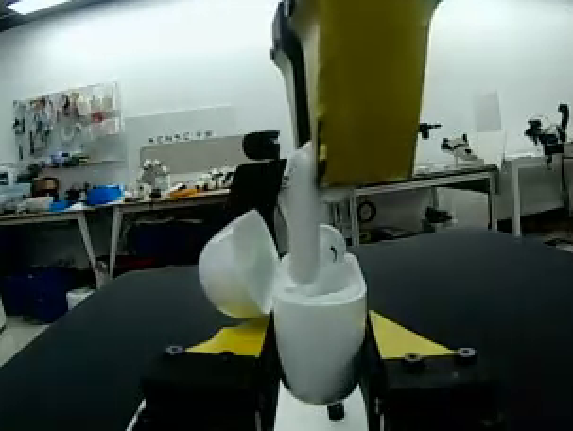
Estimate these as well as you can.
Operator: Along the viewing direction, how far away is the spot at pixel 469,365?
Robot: 0.07 m
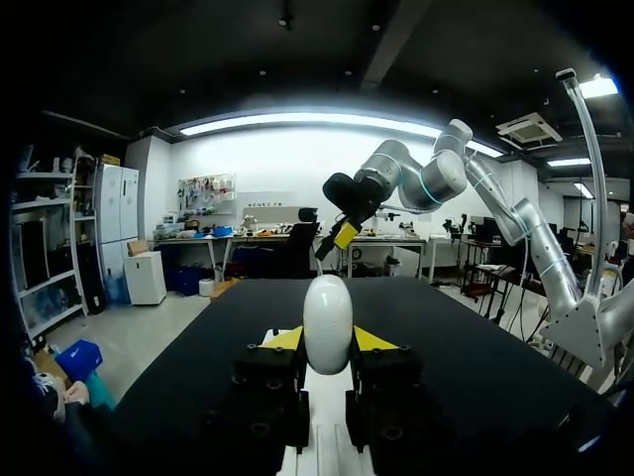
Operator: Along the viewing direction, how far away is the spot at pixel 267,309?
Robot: 0.49 m
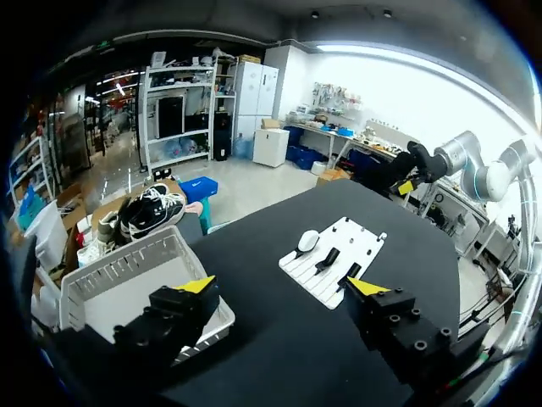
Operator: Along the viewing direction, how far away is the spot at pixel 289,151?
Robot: 3.27 m
